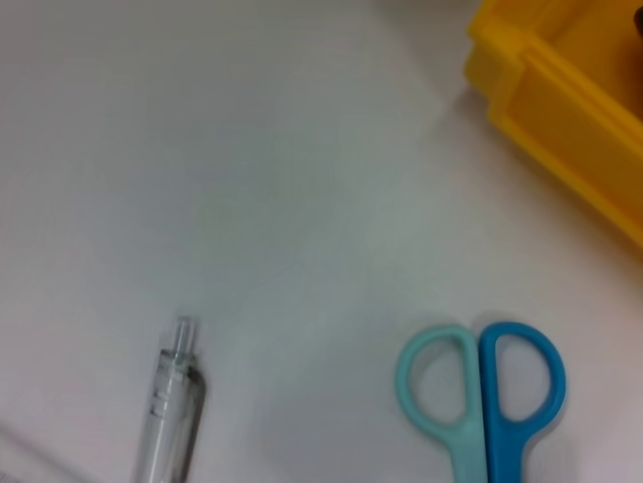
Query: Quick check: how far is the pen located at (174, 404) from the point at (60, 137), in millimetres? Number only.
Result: 97
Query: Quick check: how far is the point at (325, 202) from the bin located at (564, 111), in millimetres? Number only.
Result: 80
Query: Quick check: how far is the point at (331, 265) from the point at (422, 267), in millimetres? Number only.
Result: 30
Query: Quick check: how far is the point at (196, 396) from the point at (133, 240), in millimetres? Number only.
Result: 55
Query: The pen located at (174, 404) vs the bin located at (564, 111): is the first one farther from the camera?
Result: Yes
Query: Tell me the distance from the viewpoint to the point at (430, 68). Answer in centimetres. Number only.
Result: 21.1
